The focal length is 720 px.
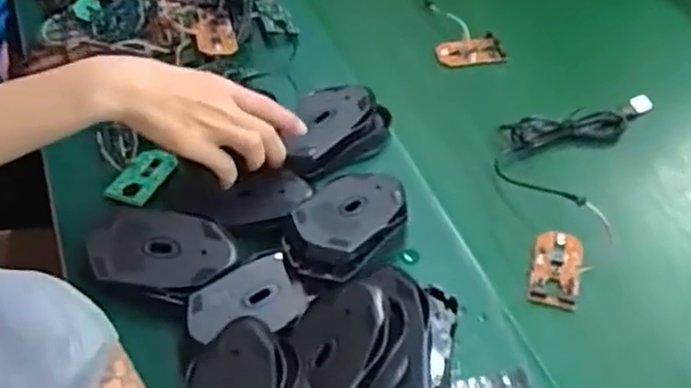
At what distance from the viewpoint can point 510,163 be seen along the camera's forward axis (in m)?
0.641

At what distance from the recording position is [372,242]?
0.543 meters

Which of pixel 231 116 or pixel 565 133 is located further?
pixel 565 133

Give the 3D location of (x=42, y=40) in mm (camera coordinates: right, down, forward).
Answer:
(-315, -160, 751)

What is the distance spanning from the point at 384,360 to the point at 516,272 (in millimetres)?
172

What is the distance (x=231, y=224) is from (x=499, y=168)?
235 millimetres

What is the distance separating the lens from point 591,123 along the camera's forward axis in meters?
0.664

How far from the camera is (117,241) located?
540mm

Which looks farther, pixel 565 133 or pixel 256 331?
pixel 565 133

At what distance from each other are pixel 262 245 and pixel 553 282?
0.744 ft

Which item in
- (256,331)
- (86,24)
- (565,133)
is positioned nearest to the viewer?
(256,331)

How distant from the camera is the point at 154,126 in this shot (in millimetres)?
532

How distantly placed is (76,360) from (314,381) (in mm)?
153

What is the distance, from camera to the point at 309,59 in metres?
0.754

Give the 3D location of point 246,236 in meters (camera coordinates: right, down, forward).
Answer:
(-0.078, 0.034, 0.570)

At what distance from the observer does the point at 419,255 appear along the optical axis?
0.582 meters

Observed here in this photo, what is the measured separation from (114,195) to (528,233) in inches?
13.84

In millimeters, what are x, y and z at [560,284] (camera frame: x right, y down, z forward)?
(165, 69, 555)

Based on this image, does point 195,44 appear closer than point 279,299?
No

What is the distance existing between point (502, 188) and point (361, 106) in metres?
0.144

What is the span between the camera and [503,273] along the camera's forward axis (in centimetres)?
60.0

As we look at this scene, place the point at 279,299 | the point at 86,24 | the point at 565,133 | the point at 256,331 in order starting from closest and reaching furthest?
the point at 256,331, the point at 279,299, the point at 565,133, the point at 86,24

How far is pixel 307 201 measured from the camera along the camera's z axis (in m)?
0.566
